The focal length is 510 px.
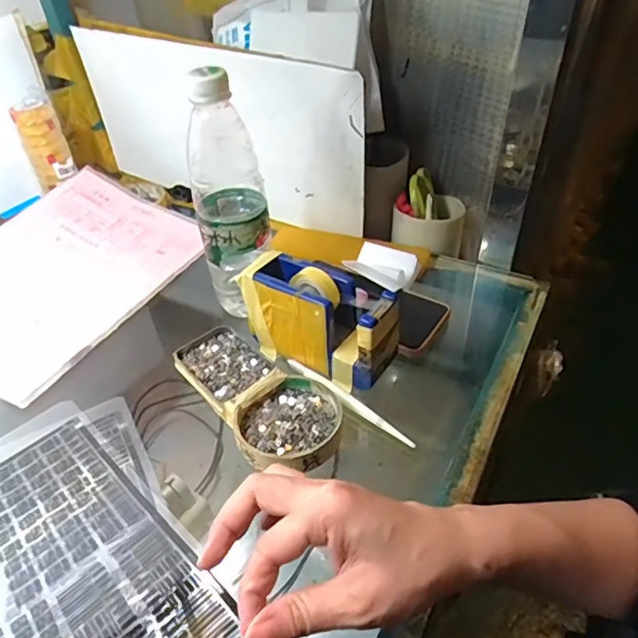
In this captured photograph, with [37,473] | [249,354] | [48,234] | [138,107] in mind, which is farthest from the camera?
[138,107]

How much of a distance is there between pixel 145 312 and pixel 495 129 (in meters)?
0.720

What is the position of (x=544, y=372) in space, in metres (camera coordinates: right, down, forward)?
(0.216, 0.051, 0.491)

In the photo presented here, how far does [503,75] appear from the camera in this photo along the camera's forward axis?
52.1 centimetres

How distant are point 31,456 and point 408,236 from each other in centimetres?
44.3

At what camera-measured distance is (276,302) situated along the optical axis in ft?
1.423

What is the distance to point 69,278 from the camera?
57.3 cm

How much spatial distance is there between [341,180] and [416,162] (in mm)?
128

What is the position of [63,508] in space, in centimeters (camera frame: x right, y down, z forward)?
(-17.8, 13.2, 35.7)

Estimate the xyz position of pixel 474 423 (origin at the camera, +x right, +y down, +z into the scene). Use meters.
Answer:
(0.124, 0.084, 0.411)

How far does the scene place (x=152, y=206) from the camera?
0.680 meters

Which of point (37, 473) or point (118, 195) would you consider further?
point (118, 195)

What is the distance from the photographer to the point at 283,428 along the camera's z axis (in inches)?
15.79

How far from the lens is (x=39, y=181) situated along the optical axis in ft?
2.206

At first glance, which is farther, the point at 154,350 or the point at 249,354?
the point at 154,350

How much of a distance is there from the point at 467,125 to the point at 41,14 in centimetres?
56.0

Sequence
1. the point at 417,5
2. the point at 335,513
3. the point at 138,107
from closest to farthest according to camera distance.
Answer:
the point at 335,513 → the point at 417,5 → the point at 138,107

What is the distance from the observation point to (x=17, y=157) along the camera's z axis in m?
0.647

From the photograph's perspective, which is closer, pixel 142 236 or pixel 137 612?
pixel 137 612

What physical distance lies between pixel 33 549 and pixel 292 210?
0.449m

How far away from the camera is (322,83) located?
0.513 meters

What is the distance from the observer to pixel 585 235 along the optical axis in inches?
44.78

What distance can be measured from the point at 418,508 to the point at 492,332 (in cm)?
39.2
